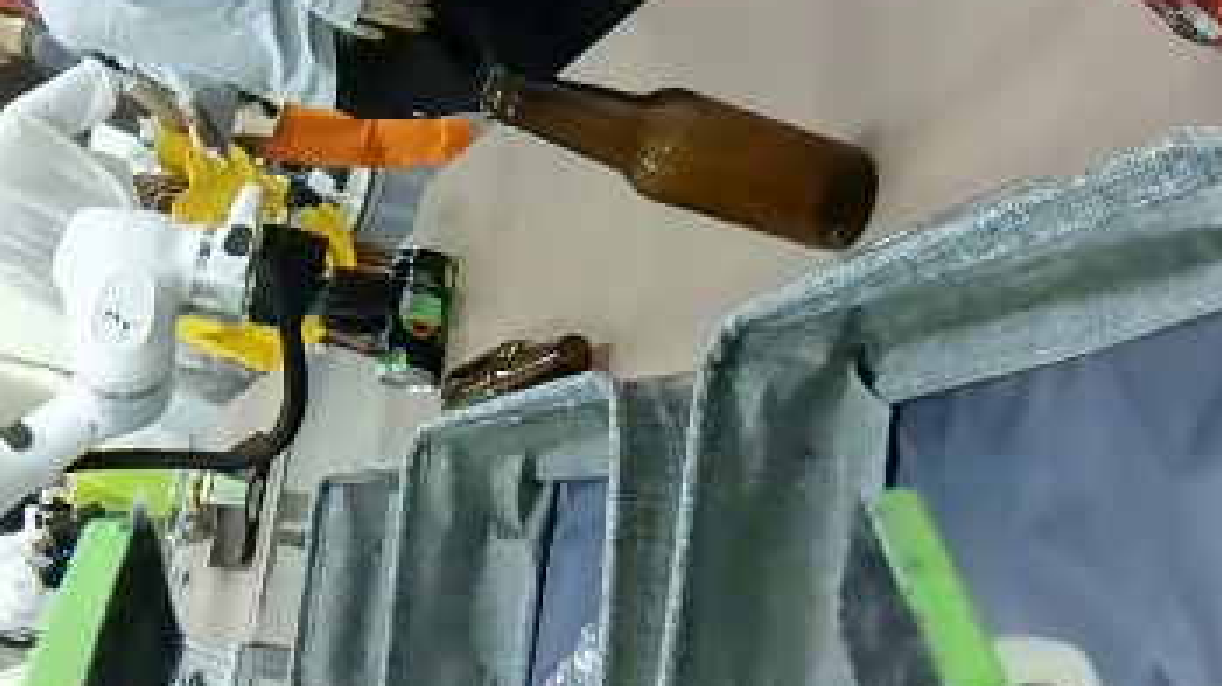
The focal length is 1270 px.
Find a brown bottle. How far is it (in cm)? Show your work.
Location: (737, 166)
Opposite edges: (661, 201), (696, 95)
Apparent size = √((696 - 661)² + (201 - 95)²) = 112 px
Physical size ≈ 5.0 cm
Depth = focal length × physical size / apparent size = 1270 × 5.0 / 112 = 56.7 cm
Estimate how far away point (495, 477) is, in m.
0.832
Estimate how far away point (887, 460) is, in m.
0.504
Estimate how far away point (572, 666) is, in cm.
62.9
